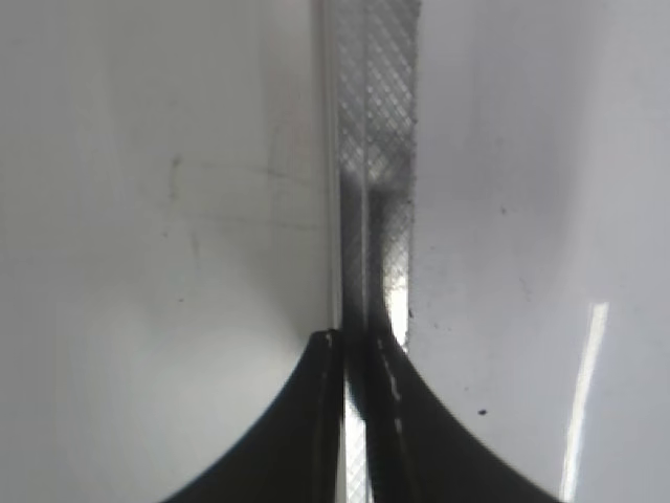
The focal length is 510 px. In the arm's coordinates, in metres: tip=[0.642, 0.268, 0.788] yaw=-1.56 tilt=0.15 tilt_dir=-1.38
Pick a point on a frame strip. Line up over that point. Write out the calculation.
Frame strip: pixel (377, 137)
Going straight down, the gripper lands at: (339, 360)
Error right in the picture ≈ 0.007 m
Error up in the picture ≈ 0.056 m
Picture right, in the arm's axes = (cos(yaw), sin(yaw)) = (cos(-1.56), sin(-1.56)) = (0.011, -1.000)
Picture up, in the arm's axes = (-sin(yaw), cos(yaw)) = (1.000, 0.011)
Move = error right × picture right + error up × picture up = 0.007 × (0.011, -1.000) + 0.056 × (1.000, 0.011) = (0.056, -0.006) m
New position = tip + move = (0.642, 0.268) + (0.056, -0.006) = (0.698, 0.262) m
Distance to move = √(0.056² + (-0.006)²) = 0.056 m
Lined up before moving (within 0.02 m)? 0.056 ≥ 0.02, so no
